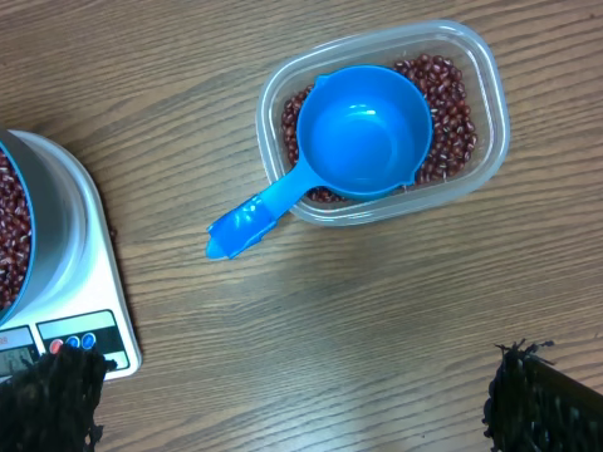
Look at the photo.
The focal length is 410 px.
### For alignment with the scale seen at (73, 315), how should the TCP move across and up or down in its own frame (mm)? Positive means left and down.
[189, 137]

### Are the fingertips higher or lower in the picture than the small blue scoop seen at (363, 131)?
lower

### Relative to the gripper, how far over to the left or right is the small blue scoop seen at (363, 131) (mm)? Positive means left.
-46

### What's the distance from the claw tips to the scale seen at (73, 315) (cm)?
30.8

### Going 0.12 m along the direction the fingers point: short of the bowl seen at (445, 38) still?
yes

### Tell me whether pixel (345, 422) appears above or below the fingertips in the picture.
below

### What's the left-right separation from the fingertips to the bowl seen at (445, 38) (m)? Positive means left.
-0.093

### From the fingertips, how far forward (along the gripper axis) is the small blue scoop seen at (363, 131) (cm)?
23.6

